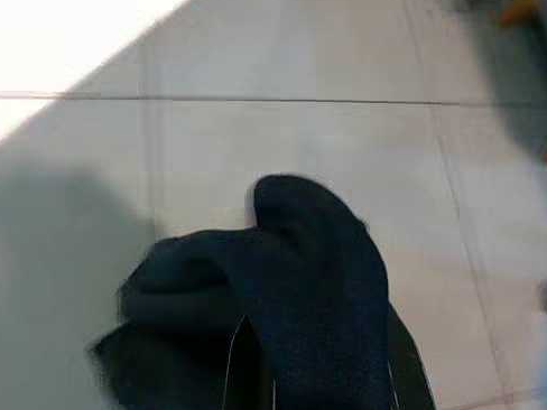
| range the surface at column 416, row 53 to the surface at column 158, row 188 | 62.8cm |
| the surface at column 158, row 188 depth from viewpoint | 76.8cm |
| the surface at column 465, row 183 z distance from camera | 91.8cm |
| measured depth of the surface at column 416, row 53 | 98.2cm |
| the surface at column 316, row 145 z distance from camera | 85.2cm |
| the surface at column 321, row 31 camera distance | 92.6cm |
